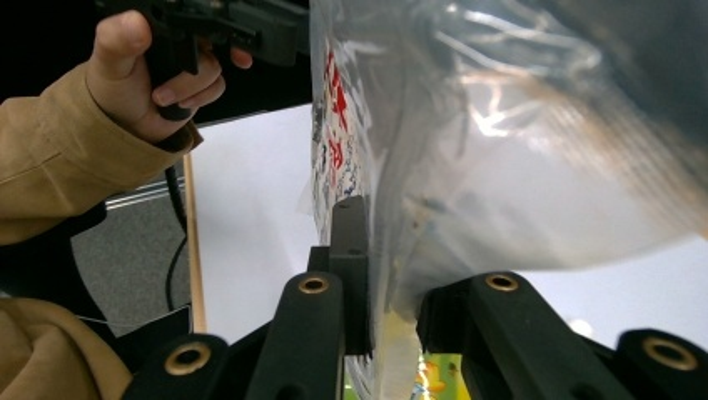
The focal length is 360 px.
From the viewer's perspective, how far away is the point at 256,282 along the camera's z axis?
360mm

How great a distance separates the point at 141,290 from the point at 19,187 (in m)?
0.948

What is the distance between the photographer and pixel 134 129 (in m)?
0.284

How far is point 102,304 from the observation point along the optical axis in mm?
1094

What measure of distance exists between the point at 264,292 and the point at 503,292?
0.314 metres

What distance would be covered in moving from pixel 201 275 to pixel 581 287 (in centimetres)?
37.6

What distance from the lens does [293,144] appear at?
1.622 feet

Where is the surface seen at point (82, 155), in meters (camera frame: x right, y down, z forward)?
(-0.213, -0.035, 0.284)

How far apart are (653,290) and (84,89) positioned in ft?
1.689

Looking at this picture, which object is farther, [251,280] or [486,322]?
[251,280]

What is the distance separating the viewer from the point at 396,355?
0.087 meters

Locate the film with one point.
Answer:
(500, 165)

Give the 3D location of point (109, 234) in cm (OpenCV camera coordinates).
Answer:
(-85.0, 12.0, 125.6)

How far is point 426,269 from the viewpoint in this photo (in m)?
0.075

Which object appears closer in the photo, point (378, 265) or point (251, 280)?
point (378, 265)

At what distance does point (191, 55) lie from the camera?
0.784 ft

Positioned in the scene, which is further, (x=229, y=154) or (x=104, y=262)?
(x=104, y=262)

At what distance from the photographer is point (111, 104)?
26.0 cm
